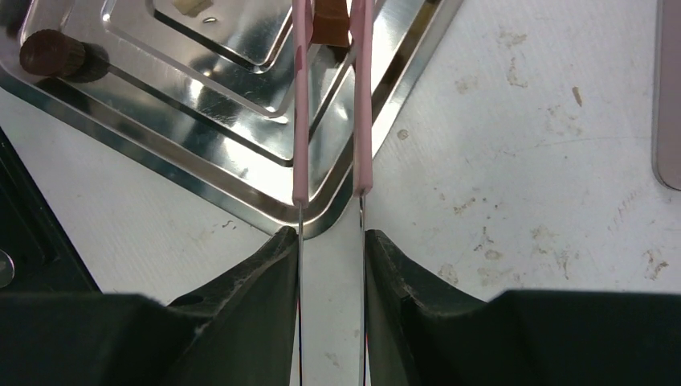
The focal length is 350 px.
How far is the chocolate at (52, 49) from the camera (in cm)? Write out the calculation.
Real span ≈ 2.7 cm
Endpoints: (51, 75), (53, 29)
Apparent span = sqrt((53 - 51)^2 + (75 - 29)^2) = 46 px
Depth = focal length * real span / apparent span = 350 * 2.7 / 46 = 20.5 cm
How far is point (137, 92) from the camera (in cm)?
22.6
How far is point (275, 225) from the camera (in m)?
0.227
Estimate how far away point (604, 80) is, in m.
0.212
